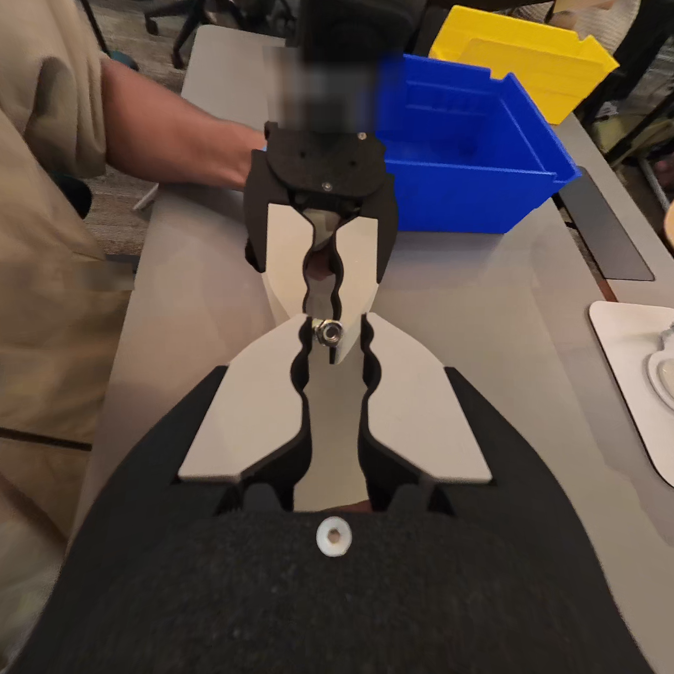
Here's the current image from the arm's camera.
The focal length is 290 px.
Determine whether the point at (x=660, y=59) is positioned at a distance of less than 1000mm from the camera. No
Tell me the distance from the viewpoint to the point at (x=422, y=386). The point at (x=422, y=386) sits about 86mm away.
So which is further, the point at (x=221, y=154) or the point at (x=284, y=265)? I'd go with the point at (x=221, y=154).
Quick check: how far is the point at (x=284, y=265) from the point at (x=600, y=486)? I'd say 360mm.
